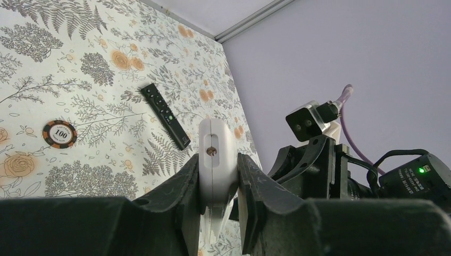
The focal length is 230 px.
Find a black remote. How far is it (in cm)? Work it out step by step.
Pixel: (164, 116)
Endpoints: (146, 86), (187, 146)
Span in the image = sqrt((187 - 146)^2 + (146 - 86)^2) = 73 px
True span: about 15.1 cm
Depth = focal length * true span / span in the image = 230 * 15.1 / 73 = 47.6 cm
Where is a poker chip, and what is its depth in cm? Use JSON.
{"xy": [59, 133], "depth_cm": 30.4}
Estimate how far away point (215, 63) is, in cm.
79.0
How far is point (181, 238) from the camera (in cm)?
6.8
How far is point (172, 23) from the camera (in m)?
0.64
